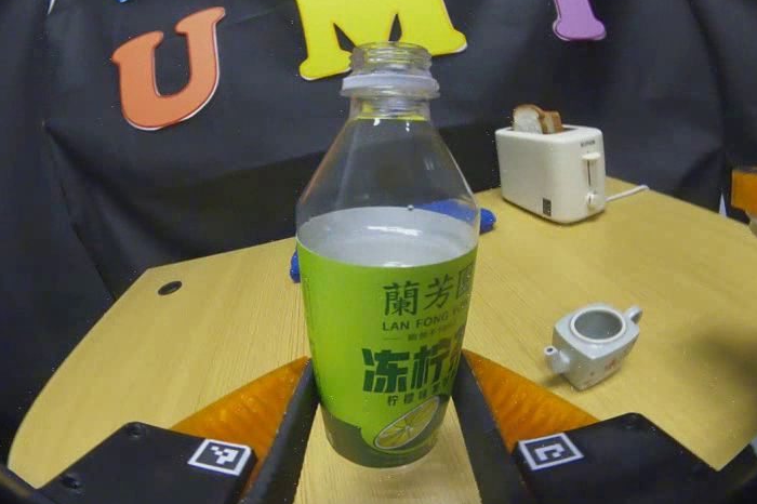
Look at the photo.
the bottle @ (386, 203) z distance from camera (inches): 3.7
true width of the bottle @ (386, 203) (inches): 2.1
